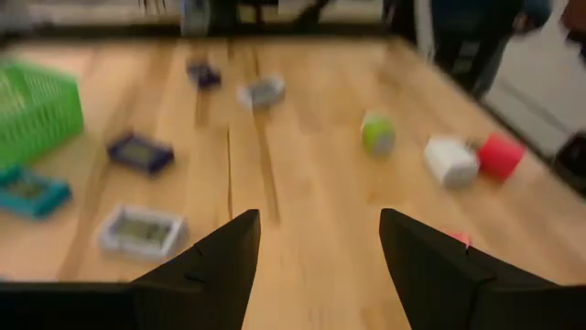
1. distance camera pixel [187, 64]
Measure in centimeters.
48.9 cm.
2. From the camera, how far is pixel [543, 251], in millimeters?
Pixel [543, 251] sits about 256 mm away.
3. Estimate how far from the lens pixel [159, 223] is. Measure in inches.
About 9.7 in.
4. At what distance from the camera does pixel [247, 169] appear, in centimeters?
About 31.7 cm from the camera.
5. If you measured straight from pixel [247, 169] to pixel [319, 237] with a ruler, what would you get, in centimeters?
~11.0 cm
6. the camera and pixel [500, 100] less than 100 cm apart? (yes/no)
no
